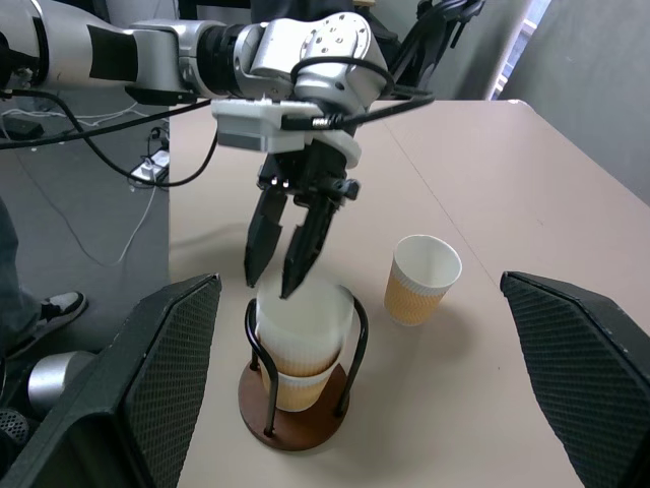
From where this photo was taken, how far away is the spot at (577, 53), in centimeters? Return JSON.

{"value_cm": 116.9}

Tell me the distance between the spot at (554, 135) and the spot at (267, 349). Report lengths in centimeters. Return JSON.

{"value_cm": 82.2}

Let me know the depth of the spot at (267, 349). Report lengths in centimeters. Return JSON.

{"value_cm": 28.7}

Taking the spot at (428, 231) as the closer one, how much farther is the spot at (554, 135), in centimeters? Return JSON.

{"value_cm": 27.2}

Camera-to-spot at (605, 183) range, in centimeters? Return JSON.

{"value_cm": 73.9}

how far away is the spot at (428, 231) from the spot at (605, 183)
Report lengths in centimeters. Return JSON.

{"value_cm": 42.2}

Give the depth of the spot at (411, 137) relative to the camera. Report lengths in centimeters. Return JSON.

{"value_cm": 74.7}

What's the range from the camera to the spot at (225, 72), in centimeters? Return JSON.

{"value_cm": 34.6}

